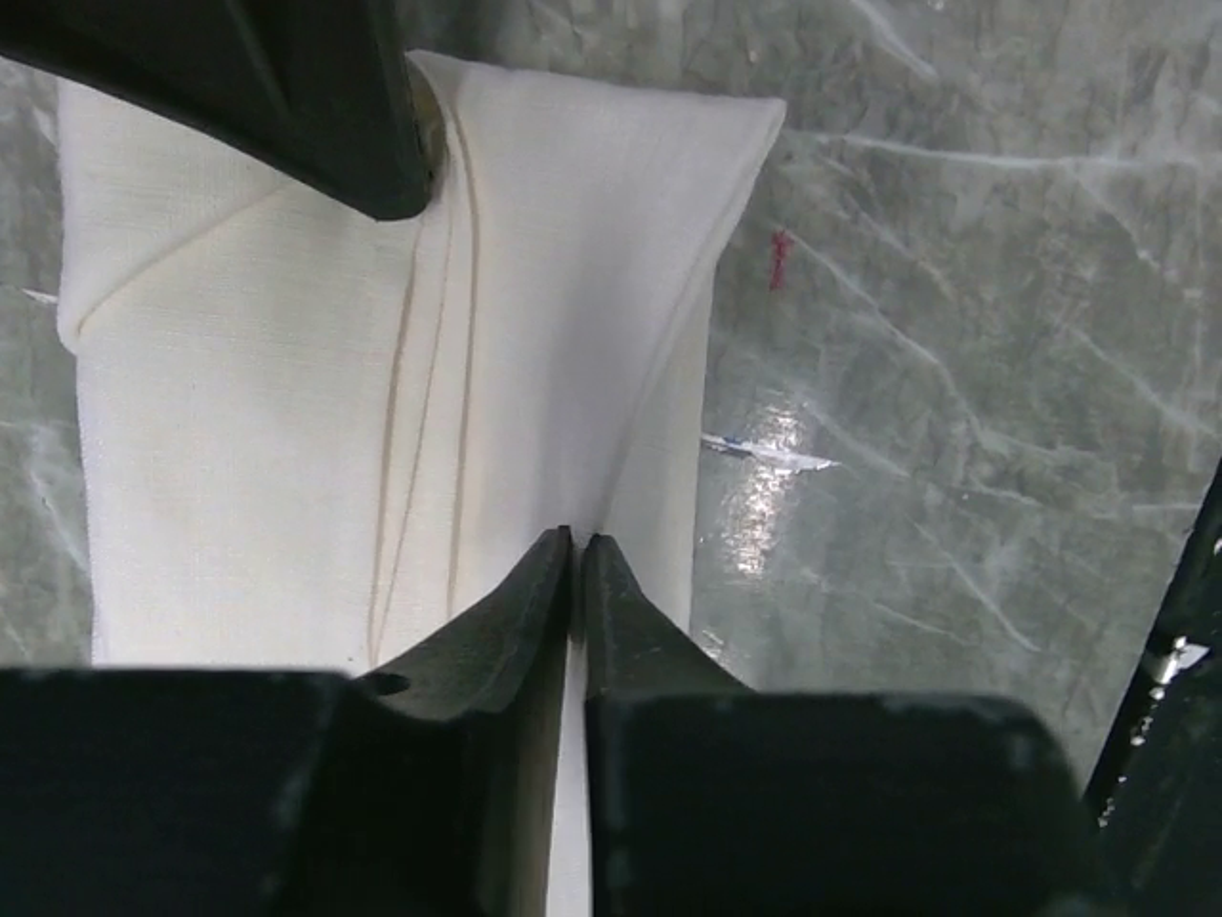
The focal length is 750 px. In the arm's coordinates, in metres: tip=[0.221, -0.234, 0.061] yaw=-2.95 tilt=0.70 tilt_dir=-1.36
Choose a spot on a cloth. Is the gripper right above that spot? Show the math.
Cloth: at (346, 409)
Going straight down, the gripper lands at: (588, 503)
Offset right in the image ≈ -0.060 m
Offset up in the image ≈ 0.024 m
Image right, in the arm's axes = (cos(yaw), sin(yaw)) = (cos(-2.95), sin(-2.95)) = (-0.982, -0.190)
Image up, in the arm's axes = (-sin(yaw), cos(yaw)) = (0.190, -0.982)
Move = offset right × image right + offset up × image up = -0.060 × (-0.982, -0.190) + 0.024 × (0.190, -0.982) = (0.063, -0.012) m
Target = tip + move = (0.221, -0.234) + (0.063, -0.012) = (0.284, -0.246) m
Length of the move = √(0.063² + (-0.012)²) = 0.064 m
Lined up (within 0.02 m)? 0.064 ≥ 0.02, so no
